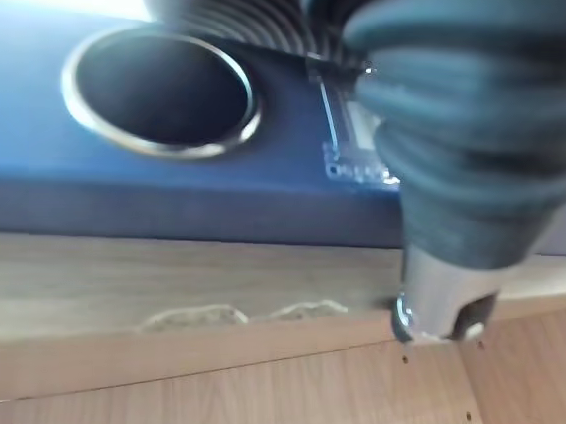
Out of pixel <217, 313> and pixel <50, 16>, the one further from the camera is pixel <50, 16>.
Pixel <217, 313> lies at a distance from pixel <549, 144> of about 102 millimetres.
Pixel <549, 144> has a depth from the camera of 64 millimetres.
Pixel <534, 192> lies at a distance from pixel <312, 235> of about 73 millimetres.
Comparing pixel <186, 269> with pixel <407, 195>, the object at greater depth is pixel <186, 269>.
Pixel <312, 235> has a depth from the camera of 126 millimetres.
